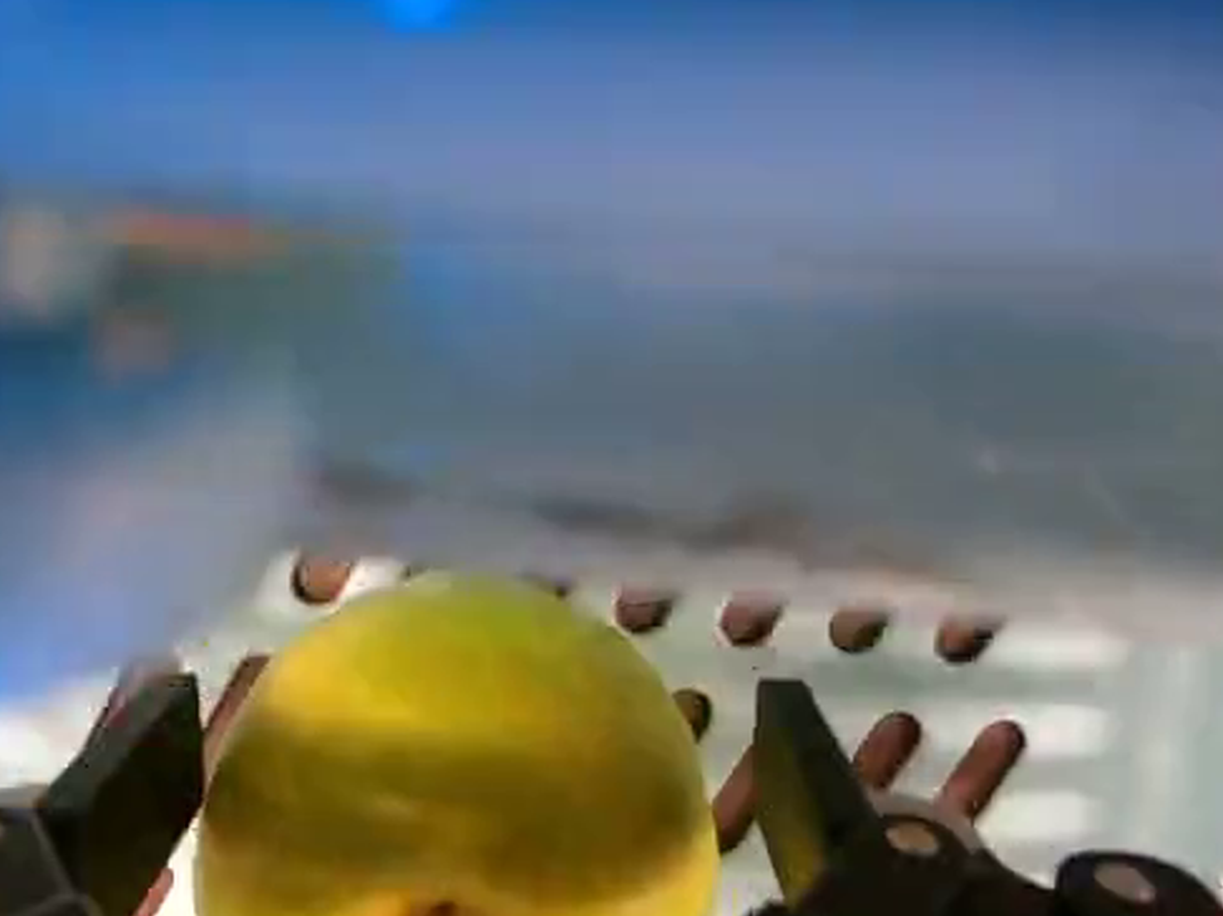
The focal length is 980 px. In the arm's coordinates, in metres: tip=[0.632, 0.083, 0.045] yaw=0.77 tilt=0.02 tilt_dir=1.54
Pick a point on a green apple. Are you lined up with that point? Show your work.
Green apple: at (454, 783)
Going straight down, the gripper lands at: (483, 695)
Gap right in the image: about -0.002 m
Gap up in the image: about 0.002 m
Image right, in the arm's axes = (cos(yaw), sin(yaw)) = (cos(0.77), sin(0.77)) = (0.718, 0.696)
Image up, in the arm's axes = (-sin(yaw), cos(yaw)) = (-0.696, 0.718)
Move = gap right * image right + gap up * image up = -0.002 * (0.718, 0.696) + 0.002 * (-0.696, 0.718) = (-0.003, 0.000) m
Goal = tip + move = (0.632, 0.083) + (-0.003, 0.000) = (0.629, 0.083) m
Distance to move = sqrt((-0.003)^2 + 0.000^2) = 0.003 m
Lined up (within 0.02 m)? 0.003 < 0.02, so yes
